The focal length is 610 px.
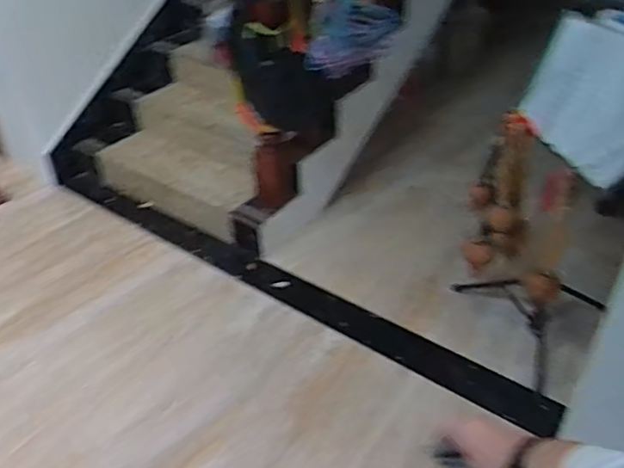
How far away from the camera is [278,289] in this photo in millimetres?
2230

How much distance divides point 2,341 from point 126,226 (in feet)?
2.438

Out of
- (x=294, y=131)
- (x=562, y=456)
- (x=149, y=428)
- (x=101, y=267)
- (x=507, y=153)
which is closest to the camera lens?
(x=562, y=456)

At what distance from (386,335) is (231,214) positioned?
2.570 ft

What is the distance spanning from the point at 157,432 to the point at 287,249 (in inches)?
31.52

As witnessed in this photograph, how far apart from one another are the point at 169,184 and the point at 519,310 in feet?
5.023

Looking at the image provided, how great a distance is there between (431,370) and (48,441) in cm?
114.1

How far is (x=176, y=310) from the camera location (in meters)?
2.119

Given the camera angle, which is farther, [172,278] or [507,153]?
[172,278]

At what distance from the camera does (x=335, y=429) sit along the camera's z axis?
5.576ft

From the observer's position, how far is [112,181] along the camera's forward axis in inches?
110.66

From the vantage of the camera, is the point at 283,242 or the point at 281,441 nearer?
the point at 281,441

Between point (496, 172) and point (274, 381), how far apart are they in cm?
90.0

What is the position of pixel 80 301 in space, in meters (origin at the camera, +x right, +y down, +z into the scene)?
(-0.867, 0.253, 2.266)

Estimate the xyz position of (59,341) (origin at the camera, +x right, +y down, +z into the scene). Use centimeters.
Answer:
(-86.3, 37.0, 207.1)

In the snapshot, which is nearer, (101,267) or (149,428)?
(149,428)

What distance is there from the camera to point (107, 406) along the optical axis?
1.850 m

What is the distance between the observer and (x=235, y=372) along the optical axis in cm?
189.7

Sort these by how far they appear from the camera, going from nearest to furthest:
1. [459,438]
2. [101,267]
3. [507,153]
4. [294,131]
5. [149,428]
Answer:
1. [459,438]
2. [507,153]
3. [149,428]
4. [294,131]
5. [101,267]

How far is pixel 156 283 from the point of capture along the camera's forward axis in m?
2.265

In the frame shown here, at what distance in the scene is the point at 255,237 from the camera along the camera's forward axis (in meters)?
2.320

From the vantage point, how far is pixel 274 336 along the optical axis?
6.507 ft

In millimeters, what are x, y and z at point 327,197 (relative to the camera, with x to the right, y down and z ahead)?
(57, -135, 2238)
